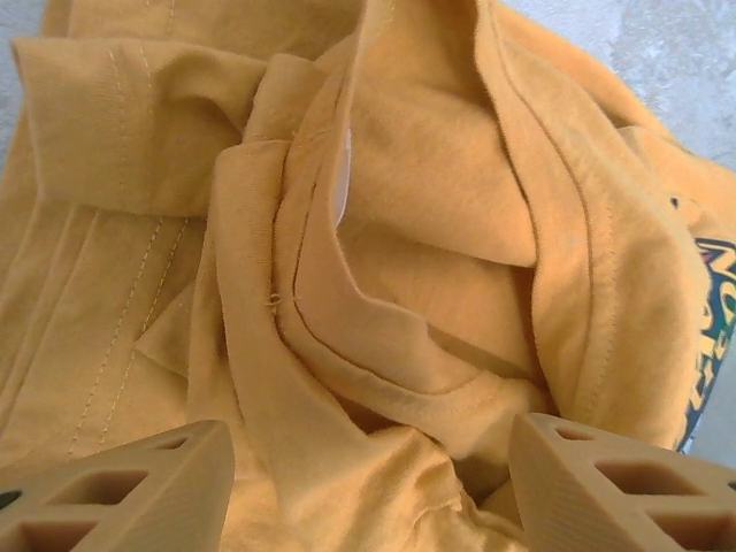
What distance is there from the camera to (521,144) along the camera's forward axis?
0.403 ft

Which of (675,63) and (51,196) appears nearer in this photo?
(51,196)

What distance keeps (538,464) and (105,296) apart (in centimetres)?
11.3

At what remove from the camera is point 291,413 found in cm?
11.2

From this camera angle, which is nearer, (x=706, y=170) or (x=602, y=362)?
(x=602, y=362)

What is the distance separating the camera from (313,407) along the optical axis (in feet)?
0.37

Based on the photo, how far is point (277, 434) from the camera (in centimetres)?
11.3

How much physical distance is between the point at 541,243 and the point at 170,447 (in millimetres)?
103

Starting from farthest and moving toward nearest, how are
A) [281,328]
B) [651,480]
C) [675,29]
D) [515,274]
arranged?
[675,29] → [515,274] → [281,328] → [651,480]

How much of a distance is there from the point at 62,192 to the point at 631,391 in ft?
0.51

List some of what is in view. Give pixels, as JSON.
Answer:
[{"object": "t-shirt", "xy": [380, 242]}]

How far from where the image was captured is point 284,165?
0.367ft

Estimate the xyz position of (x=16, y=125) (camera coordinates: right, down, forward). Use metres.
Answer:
(-0.087, -0.037, 0.111)

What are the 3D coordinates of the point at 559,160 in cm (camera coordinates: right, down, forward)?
(5.5, -3.2, 12.6)

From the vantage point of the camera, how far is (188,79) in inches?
4.59

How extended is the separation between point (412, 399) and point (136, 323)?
79 millimetres

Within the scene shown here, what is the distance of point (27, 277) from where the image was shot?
114mm

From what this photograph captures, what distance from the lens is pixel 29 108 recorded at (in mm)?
105
